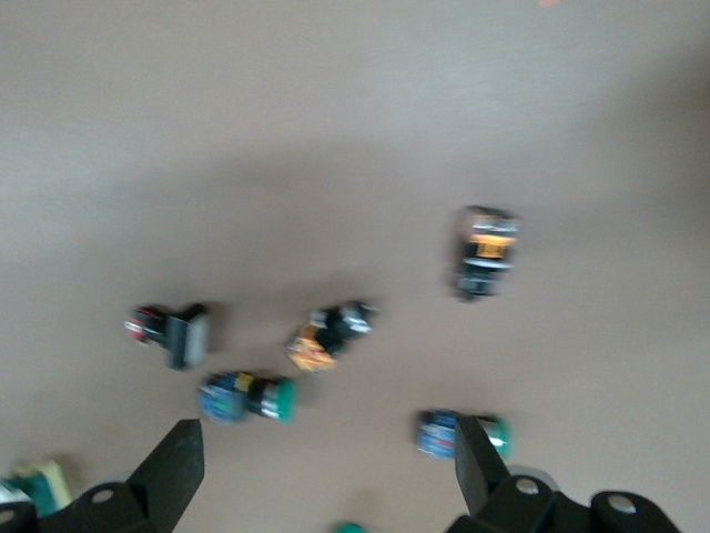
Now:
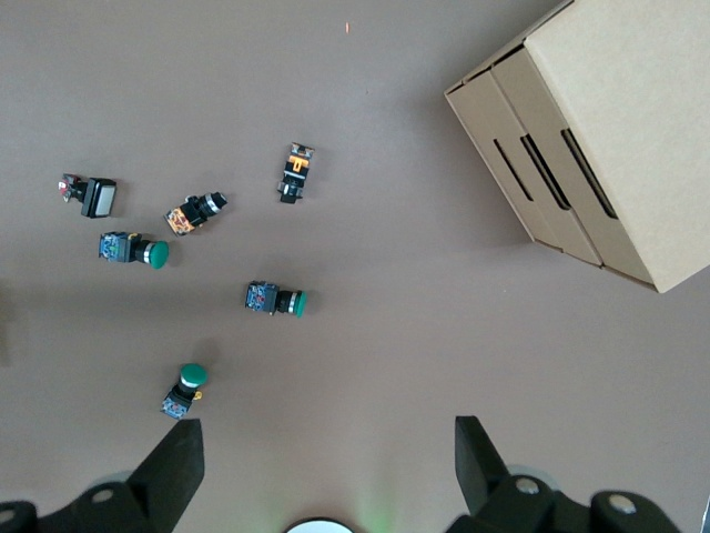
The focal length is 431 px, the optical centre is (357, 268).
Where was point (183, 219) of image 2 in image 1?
[313, 350]
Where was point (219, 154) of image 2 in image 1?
[353, 241]
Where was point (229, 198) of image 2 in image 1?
[376, 302]
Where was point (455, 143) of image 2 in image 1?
out of view
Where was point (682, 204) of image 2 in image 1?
out of view
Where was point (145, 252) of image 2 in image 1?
[265, 402]
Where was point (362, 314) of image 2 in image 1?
[590, 432]
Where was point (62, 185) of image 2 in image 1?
[133, 328]
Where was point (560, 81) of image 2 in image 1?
out of view
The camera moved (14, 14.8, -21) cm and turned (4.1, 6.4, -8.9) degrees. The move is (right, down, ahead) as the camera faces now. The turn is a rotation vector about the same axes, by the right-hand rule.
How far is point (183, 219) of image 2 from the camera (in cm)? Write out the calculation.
Same point in image 1: (313, 350)
Lens distortion: small
Without the rotation = (313, 350) rotated by (-4.1, -6.4, 8.9) degrees = (247, 372)
Parallax in y = 372 − 219 = 153 px
Pixels from centre = 372 − 268 = 104 px
Depth = (focal length × move down − pixels from centre × move ahead) / parallax = (431 × 14.8 − 104 × (-21)) / 153 = (6378.8 − (-2184)) / 153 = 8562.8 / 153 = 56.0 cm
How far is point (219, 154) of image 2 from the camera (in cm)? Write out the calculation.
Same point in image 1: (353, 241)
Lens distortion: small
Without the rotation = (353, 241) rotated by (-4.1, -6.4, 8.9) degrees = (307, 268)
Parallax in y = 268 − 154 = 114 px
Pixels from centre = 268 − 268 = 0 px
Depth = (focal length × move down − pixels from centre × move ahead) / parallax = (431 × 14.8 − 0 × (-21)) / 114 = (6378.8 − 0) / 114 = 6378.8 / 114 = 56.0 cm
